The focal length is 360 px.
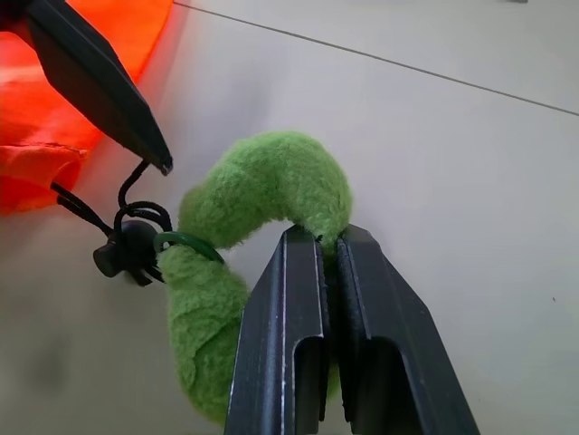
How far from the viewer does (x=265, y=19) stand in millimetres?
244

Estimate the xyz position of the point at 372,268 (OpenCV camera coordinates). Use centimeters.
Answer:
(1.7, 1.1, 7.2)

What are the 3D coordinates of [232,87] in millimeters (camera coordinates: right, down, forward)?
(-29, -70, 196)

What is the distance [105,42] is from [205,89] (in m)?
0.08

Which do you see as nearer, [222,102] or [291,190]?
[291,190]

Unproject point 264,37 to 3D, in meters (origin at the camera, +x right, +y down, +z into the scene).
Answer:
(-0.013, -0.114, 0.230)

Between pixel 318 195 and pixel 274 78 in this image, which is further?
pixel 274 78

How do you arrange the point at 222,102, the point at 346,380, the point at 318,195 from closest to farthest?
the point at 346,380 → the point at 318,195 → the point at 222,102

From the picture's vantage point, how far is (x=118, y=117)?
0.11 meters

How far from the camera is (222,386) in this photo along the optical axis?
0.08 m

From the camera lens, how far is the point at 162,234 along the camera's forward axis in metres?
0.10

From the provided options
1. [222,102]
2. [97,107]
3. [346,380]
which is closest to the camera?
[346,380]

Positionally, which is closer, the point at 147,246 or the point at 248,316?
the point at 248,316

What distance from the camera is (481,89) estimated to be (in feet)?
0.67

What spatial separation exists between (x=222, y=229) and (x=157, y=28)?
17.9 centimetres

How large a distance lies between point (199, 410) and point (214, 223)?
0.04 metres

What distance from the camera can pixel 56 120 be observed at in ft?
0.53

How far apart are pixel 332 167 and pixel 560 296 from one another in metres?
0.10

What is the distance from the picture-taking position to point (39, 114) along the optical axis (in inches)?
6.32

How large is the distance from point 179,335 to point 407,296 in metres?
0.05

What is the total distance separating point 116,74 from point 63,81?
0.02 m

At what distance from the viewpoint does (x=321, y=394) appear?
0.202 feet

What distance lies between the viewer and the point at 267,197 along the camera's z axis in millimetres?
96
